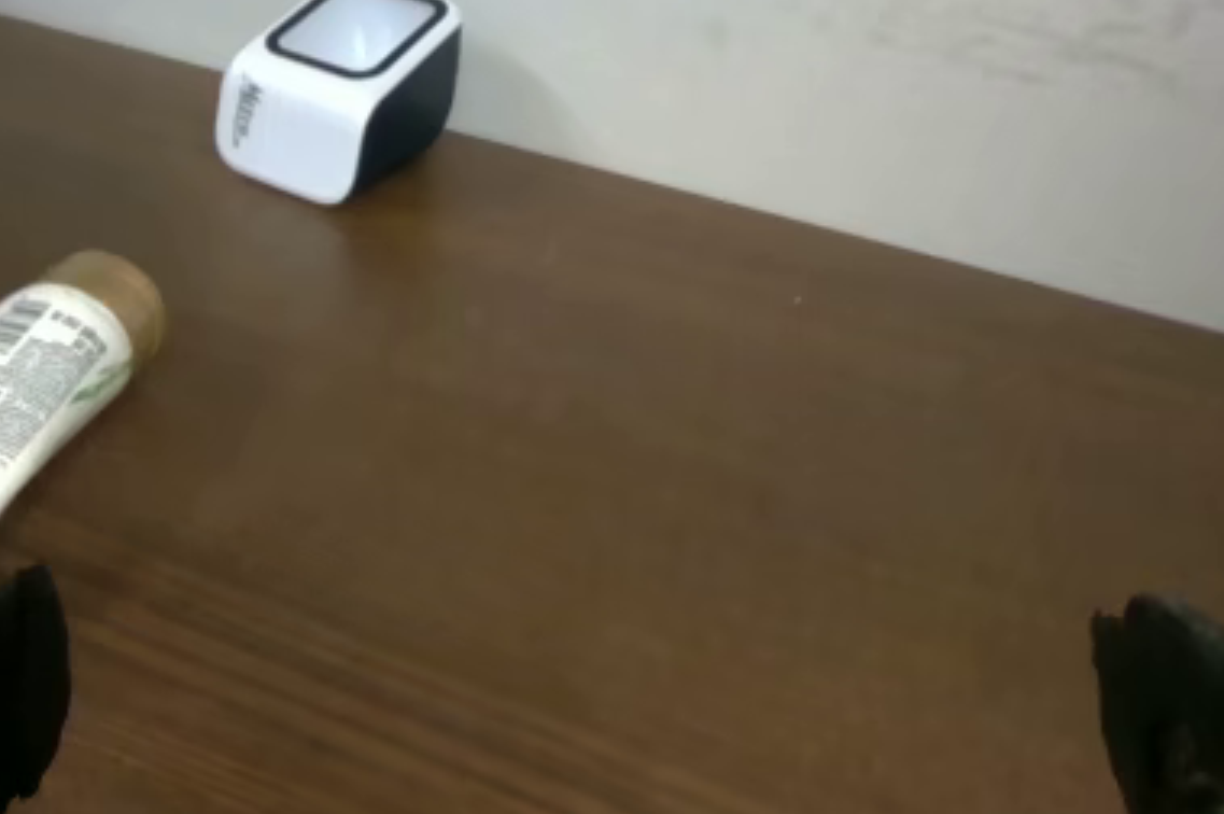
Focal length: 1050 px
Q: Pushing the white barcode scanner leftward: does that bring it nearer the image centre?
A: no
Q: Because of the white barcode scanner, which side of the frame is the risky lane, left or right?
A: left
